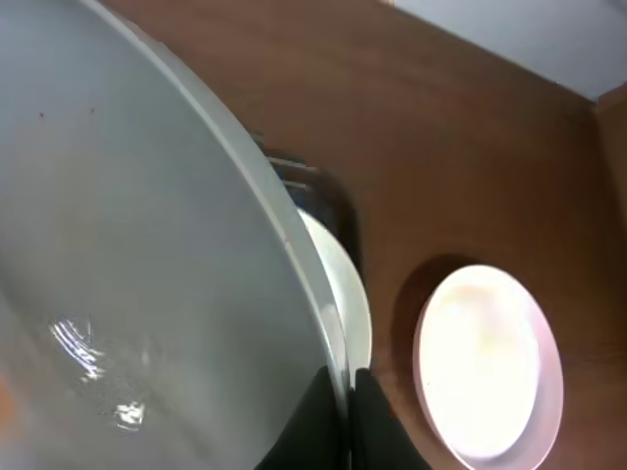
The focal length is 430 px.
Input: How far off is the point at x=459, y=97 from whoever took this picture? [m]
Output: Approximately 0.505 metres
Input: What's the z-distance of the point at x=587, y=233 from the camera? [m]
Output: Approximately 0.559 metres
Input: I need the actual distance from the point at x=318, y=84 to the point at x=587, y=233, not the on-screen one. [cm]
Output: Approximately 43.2 centimetres
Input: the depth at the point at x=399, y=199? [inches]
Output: Approximately 15.9 inches
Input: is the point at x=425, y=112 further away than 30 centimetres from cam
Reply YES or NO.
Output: YES
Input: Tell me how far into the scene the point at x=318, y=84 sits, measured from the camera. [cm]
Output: Approximately 39.8 centimetres
